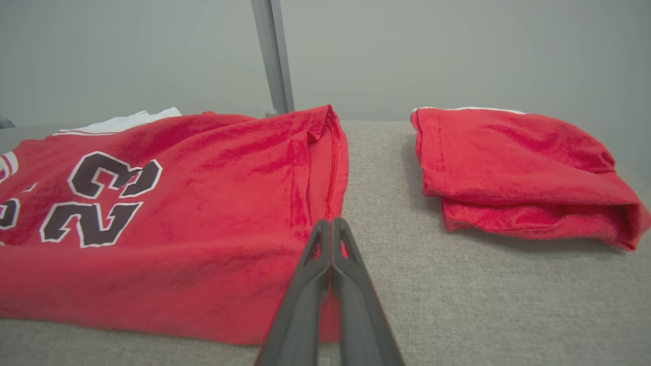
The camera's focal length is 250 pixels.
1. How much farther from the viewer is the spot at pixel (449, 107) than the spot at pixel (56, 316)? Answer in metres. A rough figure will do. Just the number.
0.41
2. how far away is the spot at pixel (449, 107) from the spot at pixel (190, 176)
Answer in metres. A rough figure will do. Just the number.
0.54
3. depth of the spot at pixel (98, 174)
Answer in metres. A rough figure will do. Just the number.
0.21
